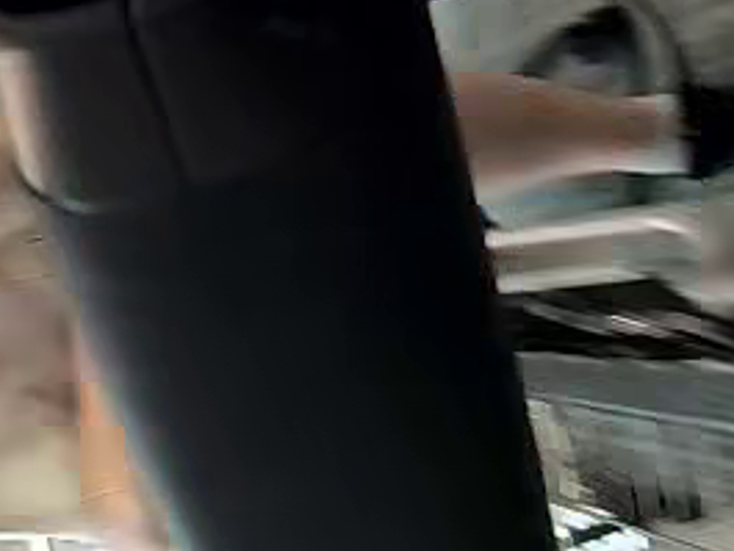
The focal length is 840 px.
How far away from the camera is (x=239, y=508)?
6.2 centimetres

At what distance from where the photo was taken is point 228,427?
0.059m

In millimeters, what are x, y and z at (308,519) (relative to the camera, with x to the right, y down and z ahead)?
(-4, 18, 63)

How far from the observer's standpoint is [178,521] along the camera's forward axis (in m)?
0.064

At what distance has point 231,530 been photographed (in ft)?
0.206

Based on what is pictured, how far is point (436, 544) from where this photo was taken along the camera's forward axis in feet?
0.213

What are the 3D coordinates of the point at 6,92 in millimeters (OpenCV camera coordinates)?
(-22, -12, 49)

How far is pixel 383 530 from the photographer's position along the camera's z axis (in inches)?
2.51

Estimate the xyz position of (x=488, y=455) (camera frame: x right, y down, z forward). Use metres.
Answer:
(0.008, 0.013, 0.064)

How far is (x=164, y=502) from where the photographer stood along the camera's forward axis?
0.208 ft

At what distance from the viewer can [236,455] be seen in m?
0.060

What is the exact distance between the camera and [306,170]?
0.170 feet
